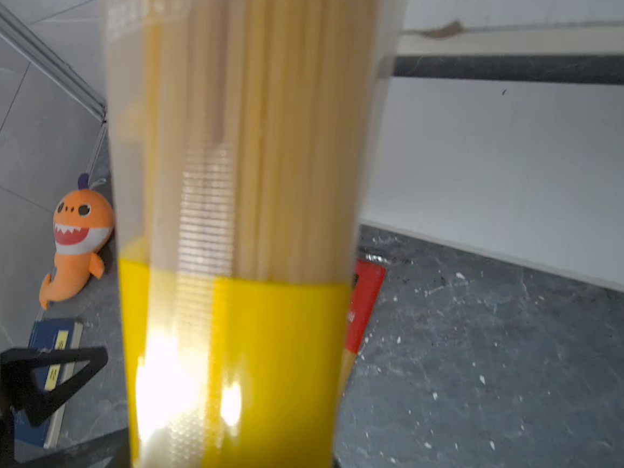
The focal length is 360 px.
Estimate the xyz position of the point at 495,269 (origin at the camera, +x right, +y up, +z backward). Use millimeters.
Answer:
(202, -36, -484)

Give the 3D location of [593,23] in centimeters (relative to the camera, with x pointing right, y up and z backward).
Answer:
(10.9, 8.0, -16.8)

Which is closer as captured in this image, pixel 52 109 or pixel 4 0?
pixel 4 0

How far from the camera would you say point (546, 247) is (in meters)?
0.418

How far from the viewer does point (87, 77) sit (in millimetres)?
747

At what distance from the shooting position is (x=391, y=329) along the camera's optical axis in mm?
489

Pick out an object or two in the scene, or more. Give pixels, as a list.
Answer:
- yellow-ended bag (239,213)

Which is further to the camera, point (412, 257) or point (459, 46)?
point (412, 257)

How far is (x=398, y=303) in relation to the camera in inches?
19.52

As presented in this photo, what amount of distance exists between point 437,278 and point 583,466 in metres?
0.191

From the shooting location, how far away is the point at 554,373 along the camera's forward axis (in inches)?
17.44

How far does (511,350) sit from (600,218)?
0.150 metres

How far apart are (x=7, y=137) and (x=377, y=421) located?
80.0 cm

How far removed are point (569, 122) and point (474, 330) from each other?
9.10 inches

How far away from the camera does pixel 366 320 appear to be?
483 millimetres

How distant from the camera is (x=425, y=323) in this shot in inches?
18.99

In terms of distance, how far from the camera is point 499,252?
426 millimetres

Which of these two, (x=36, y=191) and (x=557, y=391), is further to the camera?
(x=36, y=191)
